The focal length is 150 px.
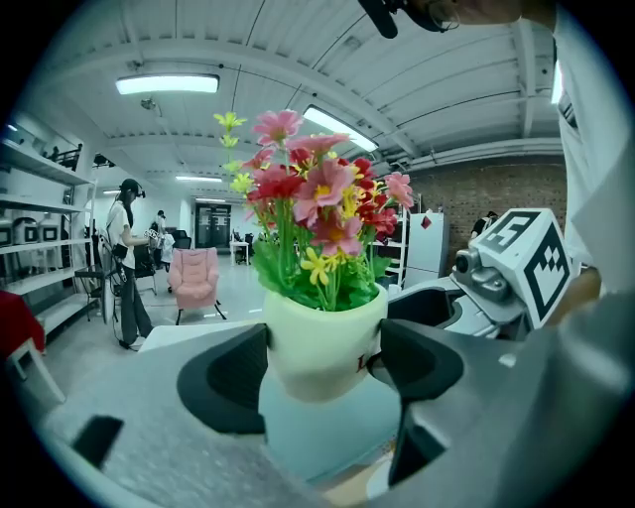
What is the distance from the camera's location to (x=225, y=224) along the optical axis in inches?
193.11

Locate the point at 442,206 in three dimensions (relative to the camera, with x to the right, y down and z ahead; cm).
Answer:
(197.0, -71.5, 202.3)

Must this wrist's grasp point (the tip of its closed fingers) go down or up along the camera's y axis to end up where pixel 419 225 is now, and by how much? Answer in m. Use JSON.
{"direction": "up", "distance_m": 0.417}

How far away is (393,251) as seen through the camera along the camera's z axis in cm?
290.5

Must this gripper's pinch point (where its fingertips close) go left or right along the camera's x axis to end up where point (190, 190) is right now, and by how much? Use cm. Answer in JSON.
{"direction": "left", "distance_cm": 449.4}

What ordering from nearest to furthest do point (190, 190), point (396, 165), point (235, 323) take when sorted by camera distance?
point (235, 323)
point (396, 165)
point (190, 190)

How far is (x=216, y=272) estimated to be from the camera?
5.303 ft

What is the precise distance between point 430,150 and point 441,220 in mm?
1587

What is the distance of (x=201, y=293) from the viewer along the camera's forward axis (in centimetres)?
136.5

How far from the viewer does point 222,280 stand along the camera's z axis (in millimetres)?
3013

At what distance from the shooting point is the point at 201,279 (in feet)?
5.134

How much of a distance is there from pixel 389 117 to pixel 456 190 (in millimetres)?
1578

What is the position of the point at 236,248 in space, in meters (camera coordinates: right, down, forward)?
(-3.114, -0.063, 5.026)

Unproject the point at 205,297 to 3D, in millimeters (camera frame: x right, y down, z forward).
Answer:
(-1312, 532, 1403)

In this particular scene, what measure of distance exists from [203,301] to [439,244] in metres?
3.020

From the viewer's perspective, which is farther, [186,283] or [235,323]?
[186,283]

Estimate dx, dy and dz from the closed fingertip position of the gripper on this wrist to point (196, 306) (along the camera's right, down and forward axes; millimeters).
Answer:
(-1424, 581, 1237)

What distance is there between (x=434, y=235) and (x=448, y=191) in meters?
0.988

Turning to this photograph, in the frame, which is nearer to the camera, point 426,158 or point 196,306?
point 196,306

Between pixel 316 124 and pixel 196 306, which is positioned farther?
pixel 316 124

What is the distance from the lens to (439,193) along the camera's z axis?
6.955ft

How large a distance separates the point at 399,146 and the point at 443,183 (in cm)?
102.2

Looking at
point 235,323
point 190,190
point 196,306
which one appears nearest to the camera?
point 235,323

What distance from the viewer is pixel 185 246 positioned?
2.304 m

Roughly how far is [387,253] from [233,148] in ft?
12.153

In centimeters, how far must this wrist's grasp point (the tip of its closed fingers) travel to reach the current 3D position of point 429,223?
233.7

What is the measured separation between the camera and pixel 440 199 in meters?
2.122
